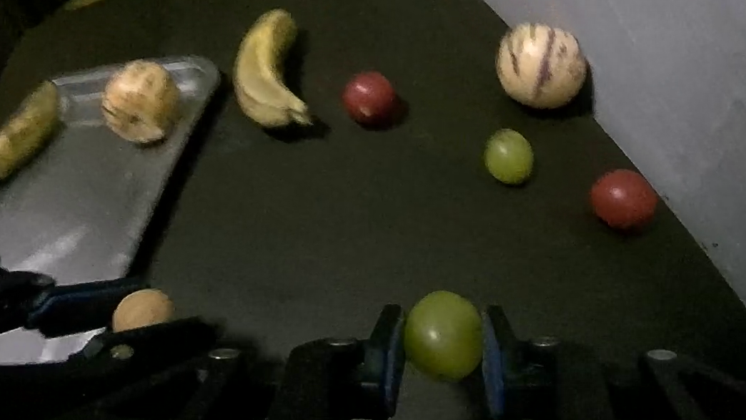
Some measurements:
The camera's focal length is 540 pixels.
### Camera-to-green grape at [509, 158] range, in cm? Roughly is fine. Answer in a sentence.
The photo places the green grape at [509, 158] at a depth of 27 cm.

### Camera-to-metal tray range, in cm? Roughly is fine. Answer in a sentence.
The photo places the metal tray at a depth of 28 cm.

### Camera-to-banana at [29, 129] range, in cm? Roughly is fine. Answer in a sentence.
The photo places the banana at [29, 129] at a depth of 31 cm.

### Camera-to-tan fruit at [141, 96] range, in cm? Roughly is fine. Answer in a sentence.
The photo places the tan fruit at [141, 96] at a depth of 28 cm.

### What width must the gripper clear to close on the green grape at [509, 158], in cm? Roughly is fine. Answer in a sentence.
To grasp the green grape at [509, 158], the gripper must open about 3 cm.

